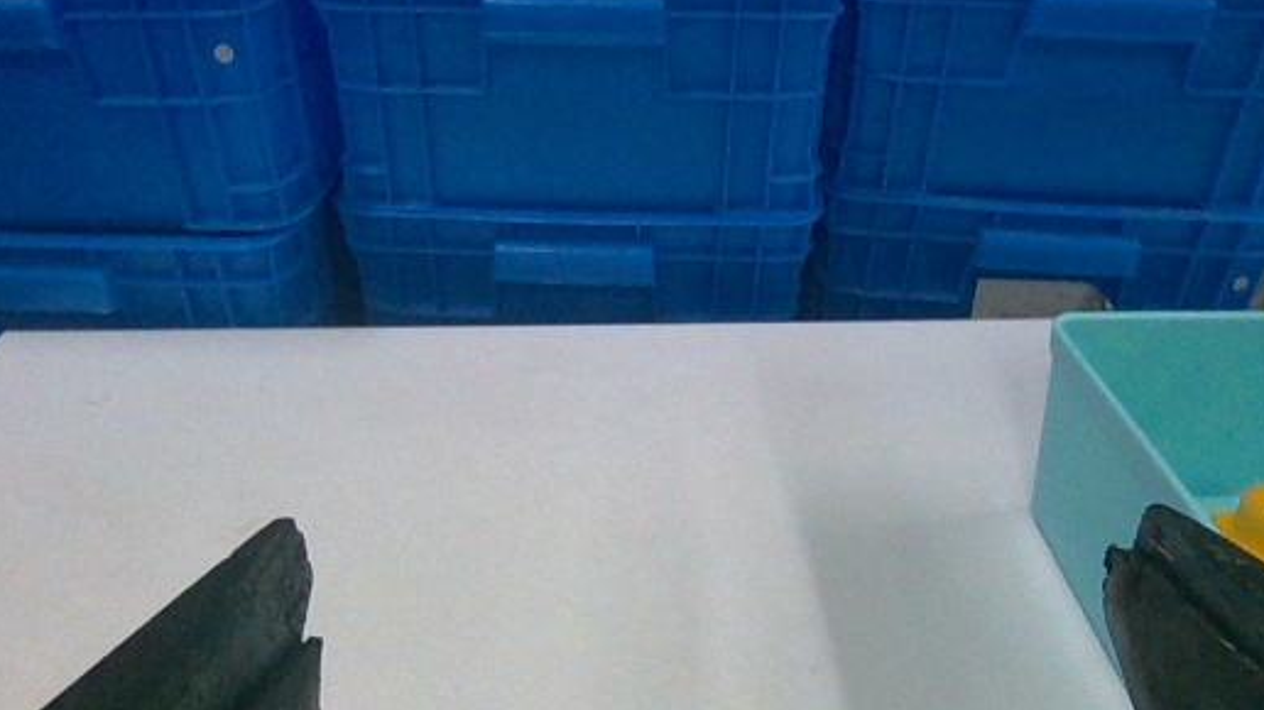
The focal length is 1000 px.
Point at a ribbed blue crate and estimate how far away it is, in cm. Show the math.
Position in the image: (643, 77)
Endpoints: (330, 30), (827, 42)
Size in pixels = √((827 − 330)² + (42 − 30)²) = 497 px
Physical size ≈ 28.8 cm
Distance from the camera = focal length × physical size / size in pixels = 1000 × 28.8 / 497 = 57.9 cm
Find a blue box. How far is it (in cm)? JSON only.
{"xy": [1120, 82], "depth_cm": 61.2}
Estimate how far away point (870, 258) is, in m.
0.69
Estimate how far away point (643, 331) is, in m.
0.61
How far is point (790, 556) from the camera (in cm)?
44.3
